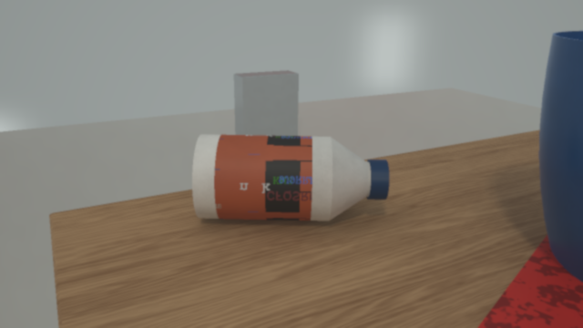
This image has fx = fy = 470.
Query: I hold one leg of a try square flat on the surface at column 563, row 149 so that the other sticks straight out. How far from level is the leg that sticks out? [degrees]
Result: 7 deg
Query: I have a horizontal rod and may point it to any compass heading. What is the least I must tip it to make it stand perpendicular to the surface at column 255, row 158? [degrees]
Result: 45 deg
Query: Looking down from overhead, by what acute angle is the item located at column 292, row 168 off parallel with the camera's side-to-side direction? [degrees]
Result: 1 deg
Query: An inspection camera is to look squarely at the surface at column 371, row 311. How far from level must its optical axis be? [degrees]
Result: 90 deg
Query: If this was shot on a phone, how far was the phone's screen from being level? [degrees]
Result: 70 deg
